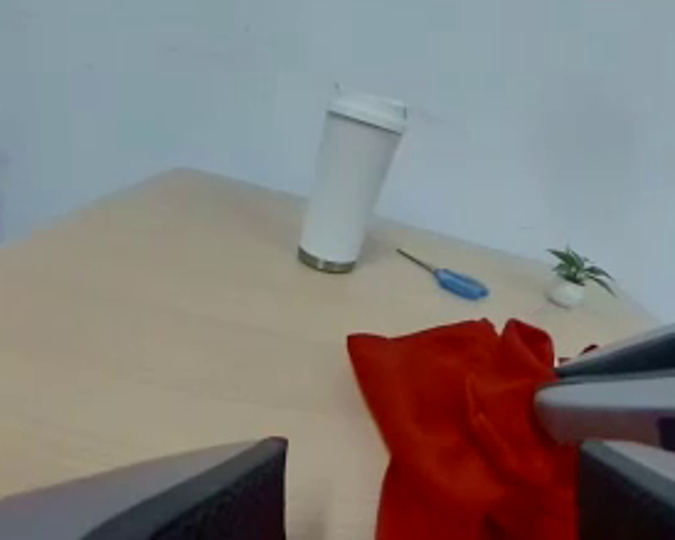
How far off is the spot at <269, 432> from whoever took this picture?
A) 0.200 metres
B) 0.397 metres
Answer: A
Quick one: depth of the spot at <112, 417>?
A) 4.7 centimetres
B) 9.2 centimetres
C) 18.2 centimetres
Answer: C
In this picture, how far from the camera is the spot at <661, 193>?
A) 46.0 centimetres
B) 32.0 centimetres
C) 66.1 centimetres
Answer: C
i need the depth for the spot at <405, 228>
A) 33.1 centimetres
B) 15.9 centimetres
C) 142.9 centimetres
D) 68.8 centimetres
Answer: D
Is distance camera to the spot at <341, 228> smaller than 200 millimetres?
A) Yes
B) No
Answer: B
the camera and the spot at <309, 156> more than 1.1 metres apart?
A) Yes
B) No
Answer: B
